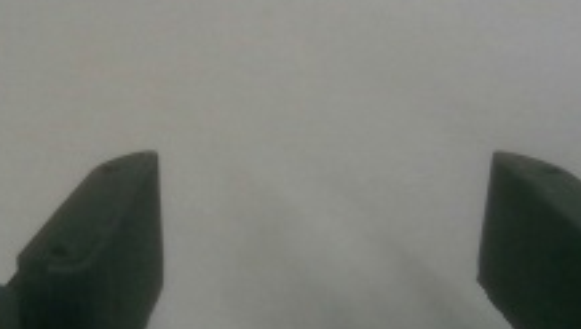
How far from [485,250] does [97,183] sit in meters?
0.065

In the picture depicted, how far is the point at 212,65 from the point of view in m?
0.175

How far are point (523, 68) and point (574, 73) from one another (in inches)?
0.51

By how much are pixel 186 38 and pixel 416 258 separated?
101 mm

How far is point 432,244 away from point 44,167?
0.346ft

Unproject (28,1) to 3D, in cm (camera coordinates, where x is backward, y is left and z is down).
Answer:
(-20.5, 9.5, -5.9)

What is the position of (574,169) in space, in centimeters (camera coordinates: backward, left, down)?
(-14.1, -6.8, 0.1)

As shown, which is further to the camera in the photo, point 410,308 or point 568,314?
point 410,308

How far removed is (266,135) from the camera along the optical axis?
6.19 inches

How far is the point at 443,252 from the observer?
13.2cm

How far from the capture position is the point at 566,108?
0.151m

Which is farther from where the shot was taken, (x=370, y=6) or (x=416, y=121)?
(x=370, y=6)

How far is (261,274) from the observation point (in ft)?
0.439

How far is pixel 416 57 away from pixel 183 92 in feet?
0.224

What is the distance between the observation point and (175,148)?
0.158 metres

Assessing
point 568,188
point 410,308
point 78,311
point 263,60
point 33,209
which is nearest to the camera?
point 78,311

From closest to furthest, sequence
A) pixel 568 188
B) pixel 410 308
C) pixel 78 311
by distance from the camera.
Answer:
1. pixel 78 311
2. pixel 568 188
3. pixel 410 308

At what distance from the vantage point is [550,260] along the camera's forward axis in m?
0.083

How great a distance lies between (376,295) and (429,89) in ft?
0.203

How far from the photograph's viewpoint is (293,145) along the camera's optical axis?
0.154 metres

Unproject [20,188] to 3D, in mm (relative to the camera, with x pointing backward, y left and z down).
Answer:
(-156, 74, 7)

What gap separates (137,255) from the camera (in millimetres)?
83

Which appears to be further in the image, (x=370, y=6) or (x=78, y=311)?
(x=370, y=6)
